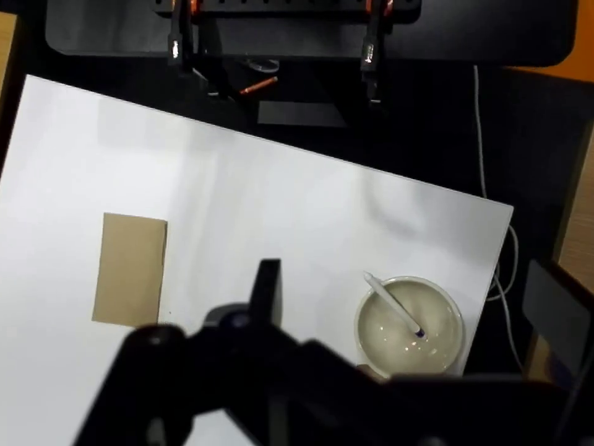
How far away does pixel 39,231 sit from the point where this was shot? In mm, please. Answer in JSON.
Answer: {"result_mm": 708}
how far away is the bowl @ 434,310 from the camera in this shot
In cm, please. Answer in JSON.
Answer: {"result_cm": 57.9}
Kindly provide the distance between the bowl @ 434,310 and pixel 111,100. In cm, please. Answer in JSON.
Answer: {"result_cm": 54.9}
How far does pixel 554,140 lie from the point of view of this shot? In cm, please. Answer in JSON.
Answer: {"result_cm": 124.3}
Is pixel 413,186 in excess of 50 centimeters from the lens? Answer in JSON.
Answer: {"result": true}
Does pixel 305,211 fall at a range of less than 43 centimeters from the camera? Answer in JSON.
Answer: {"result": false}
